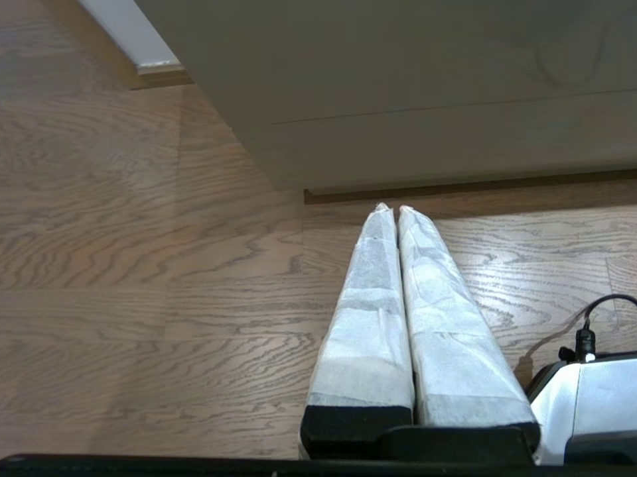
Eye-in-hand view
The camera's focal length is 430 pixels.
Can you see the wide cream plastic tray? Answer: Nope
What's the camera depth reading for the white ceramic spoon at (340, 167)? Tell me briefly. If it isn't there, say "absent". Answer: absent
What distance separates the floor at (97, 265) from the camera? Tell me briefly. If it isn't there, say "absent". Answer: Relative to the camera, the floor at (97, 265) sits at a depth of 104.0 cm.
